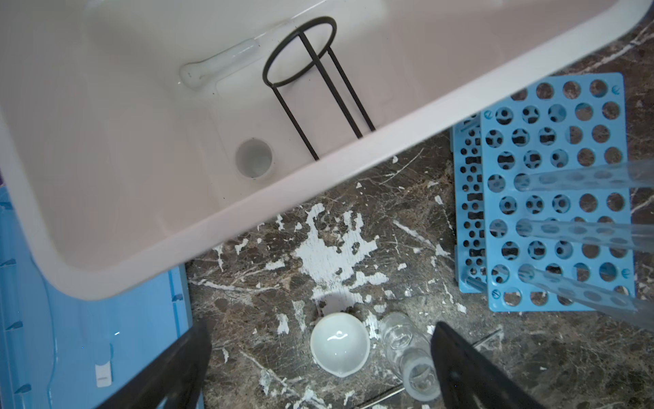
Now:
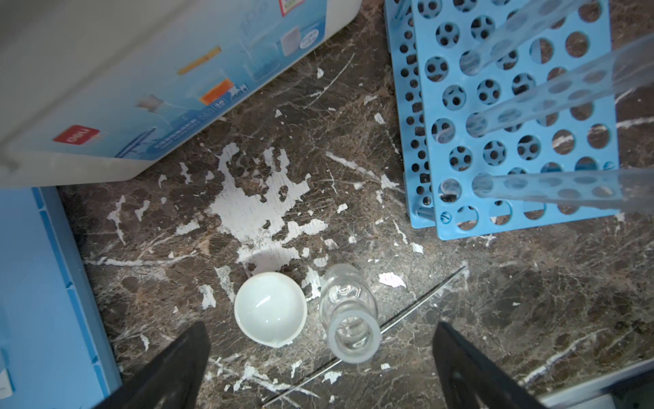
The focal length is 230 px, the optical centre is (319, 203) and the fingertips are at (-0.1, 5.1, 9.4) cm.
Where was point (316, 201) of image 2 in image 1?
[382, 258]
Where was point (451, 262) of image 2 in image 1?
[488, 324]
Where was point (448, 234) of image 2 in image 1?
[496, 307]
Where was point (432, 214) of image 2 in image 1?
[483, 288]
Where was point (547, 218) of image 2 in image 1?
[576, 306]
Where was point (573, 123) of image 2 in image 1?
[598, 236]
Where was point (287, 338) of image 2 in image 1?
[350, 371]
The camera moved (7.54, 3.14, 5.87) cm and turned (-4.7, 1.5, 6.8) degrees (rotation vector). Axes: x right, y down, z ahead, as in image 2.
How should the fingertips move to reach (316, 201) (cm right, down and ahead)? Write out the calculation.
Match in image 1: (382, 258)
Lens distortion: small
Without the rotation = (382, 258) rotated by (4.7, -1.5, -6.8) degrees = (380, 231)
Disparity in x = 380 − 316 = 64 px
Pixels from centre = 380 − 319 = 61 px
Depth = (focal length × move right − pixels from centre × move ahead) ÷ disparity = (230 × 7.54 − 61 × 5.87) ÷ 64 = (1734.2 − 358.07) ÷ 64 = 1376.13 ÷ 64 = 21.5 cm
Right of the camera = (x − centre x) × depth ÷ focal length = (316 − 319) × 21.5 ÷ 230 = -0.3 cm
Down from the camera = (y − centre y) × depth ÷ focal length = (201 − 203) × 21.5 ÷ 230 = -0.2 cm
From the fingertips = (right, down, depth) − fingertips = (-0.3, -0.2, 21.5) − (-0.1, 5.1, 9.4) = (-0.2, -5.3, 12.1) cm
Between the fingers? no
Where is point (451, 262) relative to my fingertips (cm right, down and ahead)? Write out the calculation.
Match in image 1: (488, 324)
Lens distortion: small
Without the rotation = (488, 324) rotated by (4.7, -1.5, -6.8) degrees = (485, 280)
Disparity in x = 485 − 451 = 34 px
Pixels from centre = 485 − 319 = 166 px
Depth = (focal length × move right − pixels from centre × move ahead) ÷ disparity = (230 × 7.54 − 166 × 5.87) ÷ 34 = (1734.2 − 974.42) ÷ 34 = 759.78 ÷ 34 = 22.3 cm
Right of the camera ≈ 12.9 cm
Down from the camera ≈ 5.3 cm
From the fingertips = (right, down, depth) − fingertips = (12.9, 5.3, 22.3) − (-0.1, 5.1, 9.4) = (13.0, 0.2, 12.9) cm
Between the fingers? no
